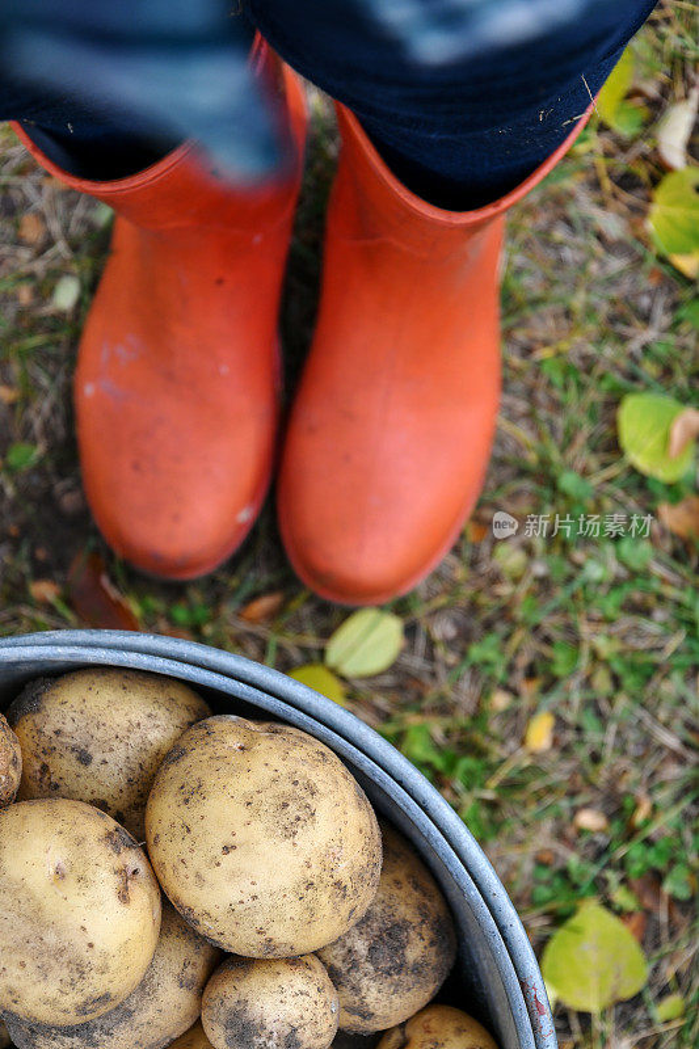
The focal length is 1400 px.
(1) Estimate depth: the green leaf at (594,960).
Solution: 68.8 centimetres.
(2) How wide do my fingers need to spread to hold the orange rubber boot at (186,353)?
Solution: 9.1 centimetres.
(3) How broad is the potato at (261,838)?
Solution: 7.9 centimetres.
